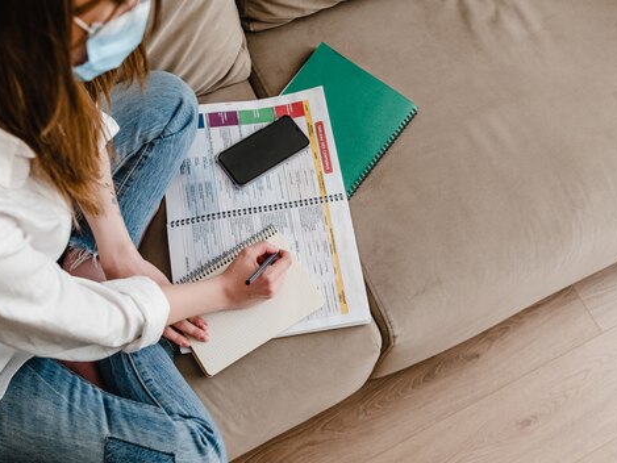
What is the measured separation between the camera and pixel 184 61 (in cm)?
107

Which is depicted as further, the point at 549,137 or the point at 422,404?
the point at 422,404

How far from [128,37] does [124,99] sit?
1.32 ft

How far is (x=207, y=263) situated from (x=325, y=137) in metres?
0.29

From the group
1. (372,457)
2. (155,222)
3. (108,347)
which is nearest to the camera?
(108,347)

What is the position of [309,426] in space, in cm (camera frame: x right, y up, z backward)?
(0, -38, -127)

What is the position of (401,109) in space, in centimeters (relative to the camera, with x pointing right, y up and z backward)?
(16, 20, -109)

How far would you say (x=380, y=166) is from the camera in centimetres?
106

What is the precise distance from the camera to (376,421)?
1.27 meters

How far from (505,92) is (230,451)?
2.44 ft

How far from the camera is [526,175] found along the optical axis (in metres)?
1.05

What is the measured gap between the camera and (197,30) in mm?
1052

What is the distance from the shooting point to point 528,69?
1.13 meters

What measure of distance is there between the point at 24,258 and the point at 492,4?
0.94m

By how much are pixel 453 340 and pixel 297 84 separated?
529 mm

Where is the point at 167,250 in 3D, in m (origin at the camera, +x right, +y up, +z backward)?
(-0.21, -0.03, -1.00)

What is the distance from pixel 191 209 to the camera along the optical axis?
1.02 m

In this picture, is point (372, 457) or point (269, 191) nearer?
point (269, 191)

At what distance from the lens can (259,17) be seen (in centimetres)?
117

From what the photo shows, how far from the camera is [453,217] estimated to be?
102 cm

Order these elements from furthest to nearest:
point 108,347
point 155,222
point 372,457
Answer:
point 372,457 > point 155,222 > point 108,347

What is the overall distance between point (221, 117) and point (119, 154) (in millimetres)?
189
